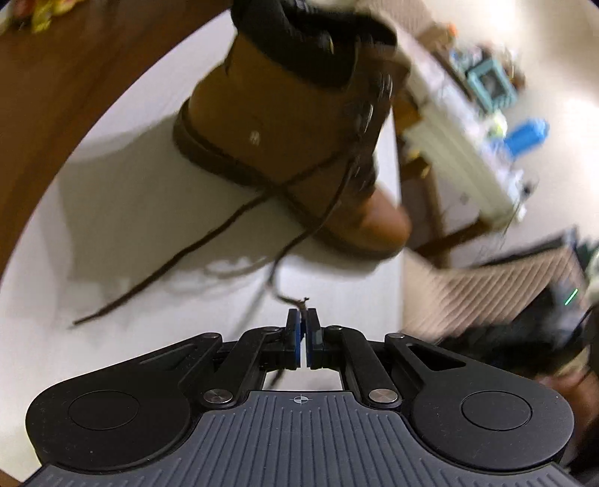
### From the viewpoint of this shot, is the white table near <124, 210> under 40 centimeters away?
Yes

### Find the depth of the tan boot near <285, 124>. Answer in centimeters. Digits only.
17

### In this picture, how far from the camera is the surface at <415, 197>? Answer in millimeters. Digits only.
2058

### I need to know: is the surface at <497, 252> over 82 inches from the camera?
No

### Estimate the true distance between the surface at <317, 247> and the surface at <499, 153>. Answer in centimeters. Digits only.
127

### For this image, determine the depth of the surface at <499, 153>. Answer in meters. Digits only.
1.03

